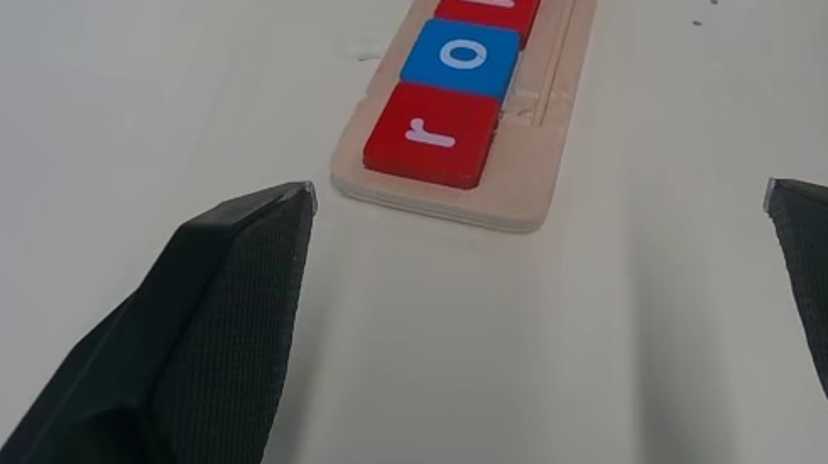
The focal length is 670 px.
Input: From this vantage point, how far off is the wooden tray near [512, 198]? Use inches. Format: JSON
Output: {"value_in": 7.3}
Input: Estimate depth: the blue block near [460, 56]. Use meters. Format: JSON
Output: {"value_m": 0.212}
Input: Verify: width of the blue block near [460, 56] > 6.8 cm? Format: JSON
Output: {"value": false}
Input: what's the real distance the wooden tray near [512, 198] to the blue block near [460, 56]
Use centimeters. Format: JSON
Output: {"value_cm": 5.3}
